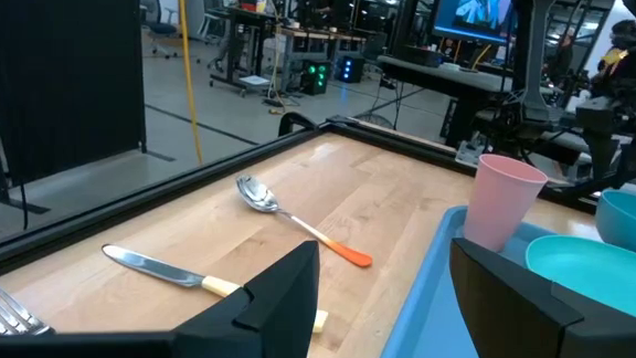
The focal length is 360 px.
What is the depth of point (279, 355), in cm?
6.8
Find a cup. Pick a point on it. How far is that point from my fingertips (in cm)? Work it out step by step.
Where the fingertips would meet: at (381, 250), depth ≈ 11.0 cm
Cup: at (508, 183), depth ≈ 41.1 cm
Ahead = object depth - fingertip depth = 41.1 - 11.0 = 30.1 cm
Right of the fingertips ≈ 17.4 cm
Down from the fingertips ≈ -2.4 cm
Distance = √(ahead² + right² + down²) = √(30.1² + 17.4² + (-2.4)²) = 34.9 cm
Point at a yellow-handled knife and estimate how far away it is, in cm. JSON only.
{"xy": [126, 256], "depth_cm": 30.8}
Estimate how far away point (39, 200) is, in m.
1.657
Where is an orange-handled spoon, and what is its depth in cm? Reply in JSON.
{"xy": [255, 193], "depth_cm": 43.9}
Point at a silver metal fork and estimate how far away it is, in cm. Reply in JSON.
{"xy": [16, 322], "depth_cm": 23.4}
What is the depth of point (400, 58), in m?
1.251
